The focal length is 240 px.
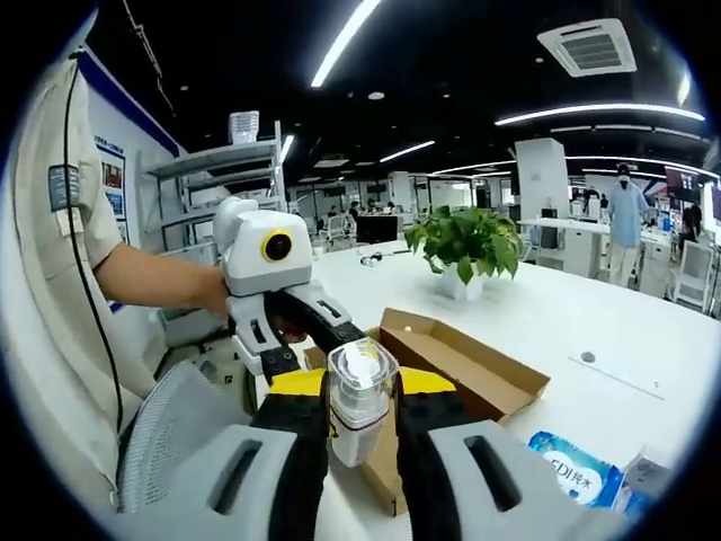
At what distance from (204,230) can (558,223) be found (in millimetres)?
5553

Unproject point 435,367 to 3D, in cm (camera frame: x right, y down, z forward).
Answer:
(10.4, 14.4, 30.3)

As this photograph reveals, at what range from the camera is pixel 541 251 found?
11.499 ft

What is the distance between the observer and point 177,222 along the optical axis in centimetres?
182.6

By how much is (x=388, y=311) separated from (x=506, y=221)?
46.4 cm

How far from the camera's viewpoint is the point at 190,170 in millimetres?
2044

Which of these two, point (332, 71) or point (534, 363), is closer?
point (534, 363)

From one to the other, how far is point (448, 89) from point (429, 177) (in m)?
3.116

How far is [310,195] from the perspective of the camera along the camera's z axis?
235.60 inches

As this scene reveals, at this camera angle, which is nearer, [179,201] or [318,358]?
[318,358]

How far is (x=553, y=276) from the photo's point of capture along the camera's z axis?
29.27 inches

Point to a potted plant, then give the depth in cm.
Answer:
(462, 246), 61.6 cm

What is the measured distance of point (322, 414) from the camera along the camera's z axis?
7.2 cm

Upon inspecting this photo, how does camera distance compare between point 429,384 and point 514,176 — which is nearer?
point 429,384

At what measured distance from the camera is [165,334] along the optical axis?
4.119 ft

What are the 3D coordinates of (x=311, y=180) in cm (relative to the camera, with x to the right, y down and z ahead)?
(-134.4, -228.3, 599.5)

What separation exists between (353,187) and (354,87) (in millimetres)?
3438

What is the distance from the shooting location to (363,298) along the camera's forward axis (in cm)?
82.9
